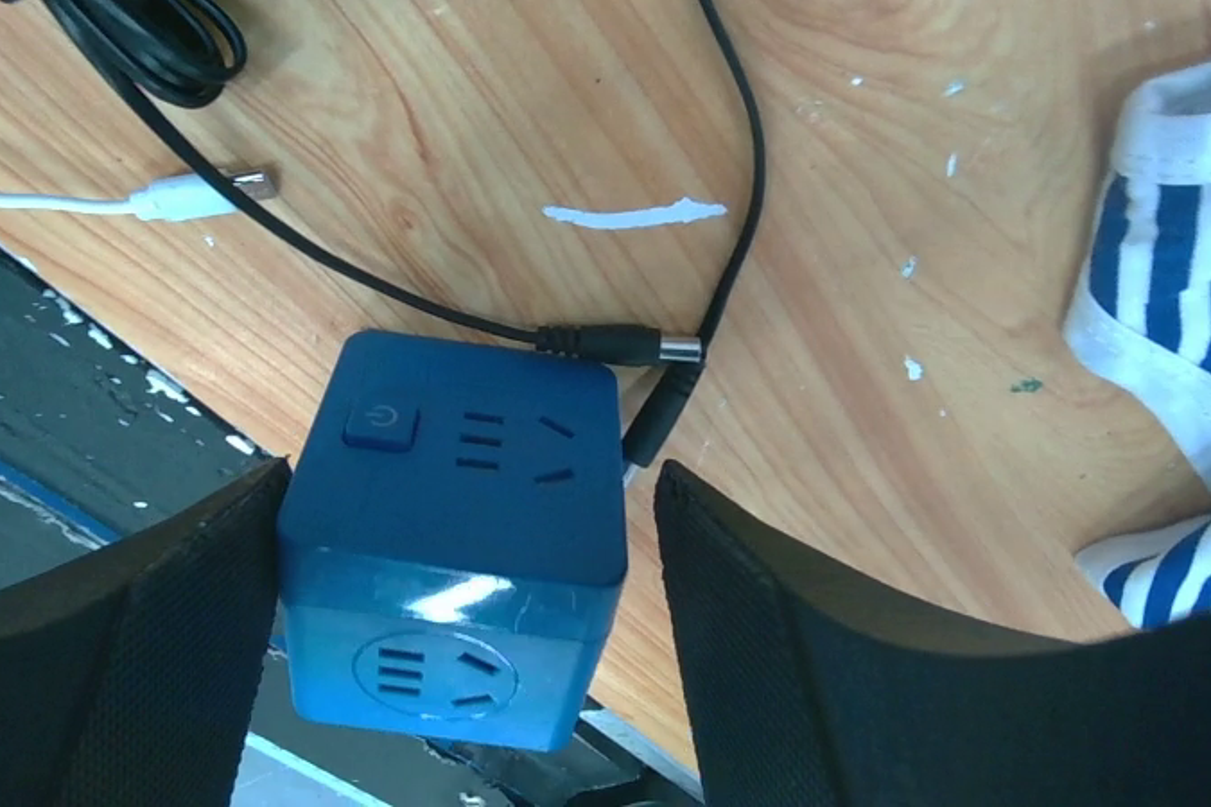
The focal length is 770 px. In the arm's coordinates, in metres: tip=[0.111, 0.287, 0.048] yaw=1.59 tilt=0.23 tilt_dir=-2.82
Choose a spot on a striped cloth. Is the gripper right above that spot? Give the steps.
Striped cloth: pixel (1168, 321)
Spot straight below the gripper: (473, 473)
Gap right in the image ≈ 0.126 m
Gap up in the image ≈ 0.030 m
Image right, in the arm's axes = (cos(yaw), sin(yaw)) = (cos(1.59), sin(1.59)) = (-0.019, 1.000)
Image up, in the arm's axes = (-sin(yaw), cos(yaw)) = (-1.000, -0.019)
Move = gap right × image right + gap up × image up = 0.126 × (-0.019, 1.000) + 0.030 × (-1.000, -0.019) = (-0.032, 0.125) m
Goal = tip + move = (0.111, 0.287) + (-0.032, 0.125) = (0.079, 0.412) m
Distance to move = √((-0.032)² + 0.125²) = 0.129 m
Lined up (within 0.02 m)? 0.129 ≥ 0.02, so no
